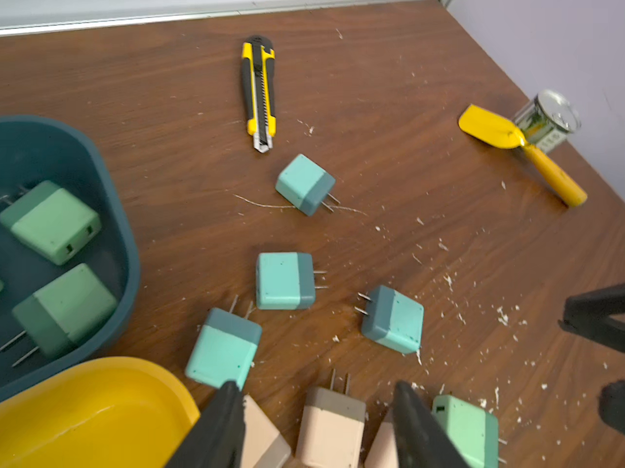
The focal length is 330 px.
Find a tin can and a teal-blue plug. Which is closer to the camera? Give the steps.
Tin can: at (547, 119), depth ≈ 45.7 cm
Teal-blue plug: at (303, 184), depth ≈ 31.7 cm
Compare the depths: 31.7 < 45.7
Answer: teal-blue plug
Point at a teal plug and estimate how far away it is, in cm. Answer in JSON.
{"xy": [391, 326], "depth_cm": 27.3}
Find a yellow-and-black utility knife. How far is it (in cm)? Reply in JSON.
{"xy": [258, 60], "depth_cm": 39.0}
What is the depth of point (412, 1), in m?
0.641
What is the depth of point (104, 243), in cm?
25.9
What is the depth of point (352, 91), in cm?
44.9
